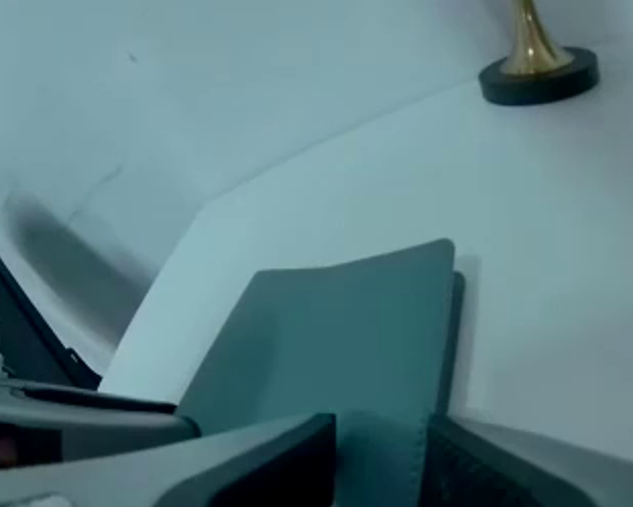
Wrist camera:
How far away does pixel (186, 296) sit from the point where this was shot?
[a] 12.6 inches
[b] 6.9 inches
a
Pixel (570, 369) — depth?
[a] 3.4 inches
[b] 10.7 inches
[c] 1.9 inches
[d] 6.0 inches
a
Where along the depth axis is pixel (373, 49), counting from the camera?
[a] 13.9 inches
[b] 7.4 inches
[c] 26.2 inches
a
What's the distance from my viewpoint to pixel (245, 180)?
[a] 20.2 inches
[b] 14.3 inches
a
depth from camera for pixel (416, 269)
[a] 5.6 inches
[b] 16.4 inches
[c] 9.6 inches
a
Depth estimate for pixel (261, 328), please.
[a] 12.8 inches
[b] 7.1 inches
b
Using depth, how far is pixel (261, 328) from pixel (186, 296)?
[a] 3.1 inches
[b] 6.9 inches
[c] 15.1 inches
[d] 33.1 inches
b
